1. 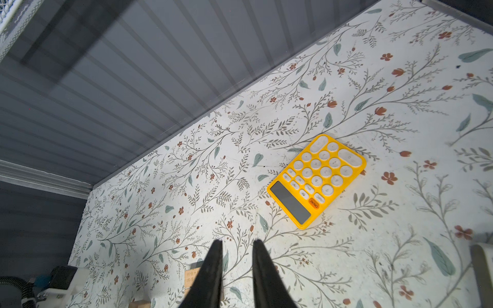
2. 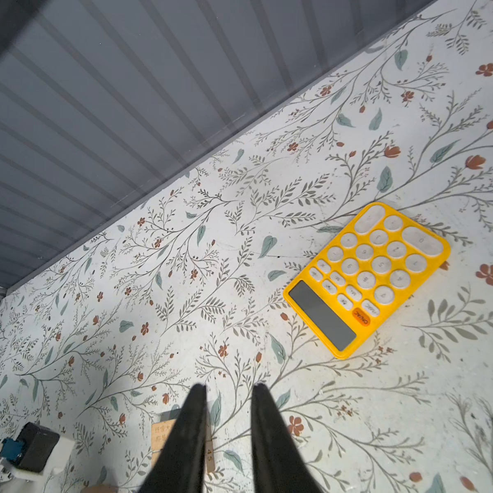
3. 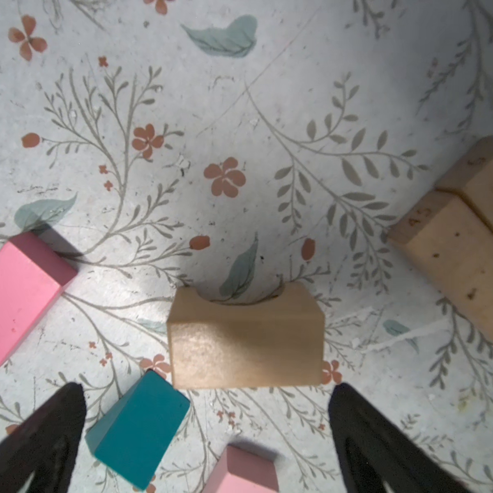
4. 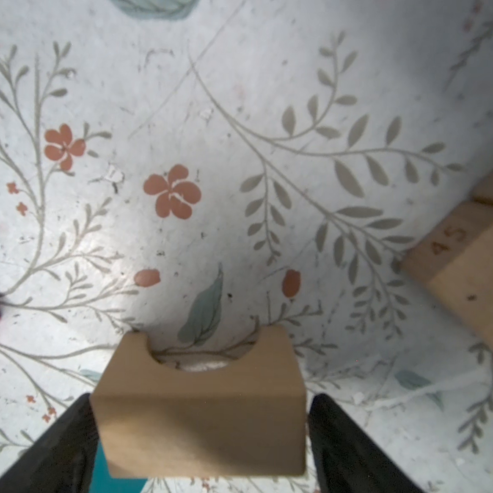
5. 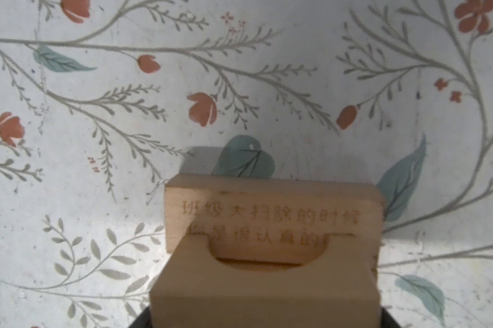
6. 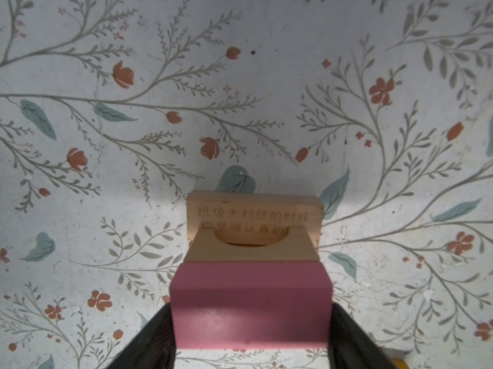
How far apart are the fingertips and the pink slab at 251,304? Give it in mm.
18 millimeters.
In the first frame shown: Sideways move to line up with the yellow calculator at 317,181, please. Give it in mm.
Right 128 millimeters.
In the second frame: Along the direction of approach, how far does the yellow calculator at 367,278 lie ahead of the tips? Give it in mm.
156 millimeters.
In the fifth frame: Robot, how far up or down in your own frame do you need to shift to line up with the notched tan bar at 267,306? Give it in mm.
Up 21 millimeters.
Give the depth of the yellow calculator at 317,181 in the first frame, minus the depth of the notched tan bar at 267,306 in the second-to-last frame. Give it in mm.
196 millimeters.
